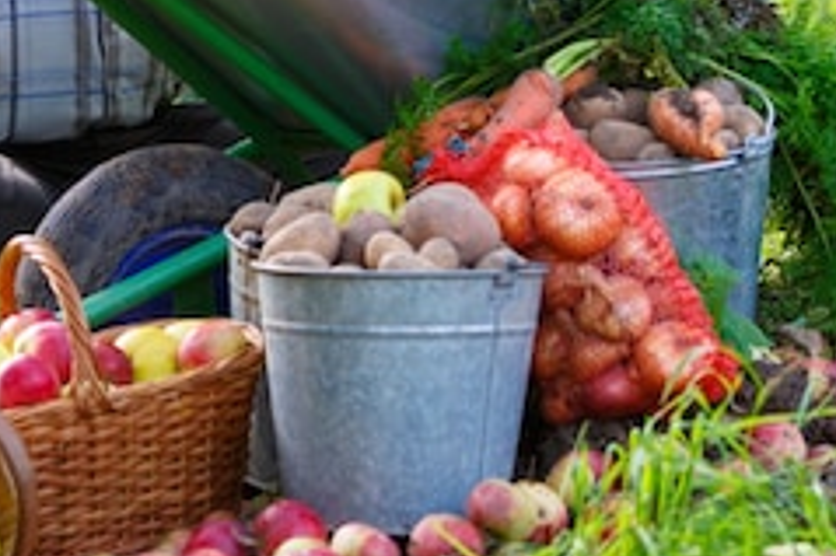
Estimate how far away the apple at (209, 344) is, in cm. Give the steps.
Endpoints: (178, 352), (246, 330)
Real size ≈ 8.9 cm
Size in pixels = √((246 - 178)² + (352 - 330)²) = 71 px
Focal length ≈ 2450 px
Depth = focal length · real size / size in pixels = 2450 · 8.9 / 71 = 307.1 cm
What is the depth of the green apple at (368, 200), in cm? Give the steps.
Endpoints: (332, 198), (406, 198)
Real size ≈ 9.2 cm
Size in pixels = 406 - 332 = 74 px
Depth = focal length · real size / size in pixels = 2450 · 9.2 / 74 = 304.6 cm
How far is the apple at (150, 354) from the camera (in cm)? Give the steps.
Endpoints: (138, 325), (163, 379)
Real size ≈ 7.3 cm
Size in pixels = √((163 - 138)² + (379 - 325)²) = 60 px
Depth = focal length · real size / size in pixels = 2450 · 7.3 / 60 = 298.1 cm
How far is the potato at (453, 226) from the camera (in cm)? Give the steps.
Endpoints: (400, 227), (499, 227)
Real size ≈ 11.8 cm
Size in pixels = 499 - 400 = 99 px
Depth = focal length · real size / size in pixels = 2450 · 11.8 / 99 = 292.0 cm
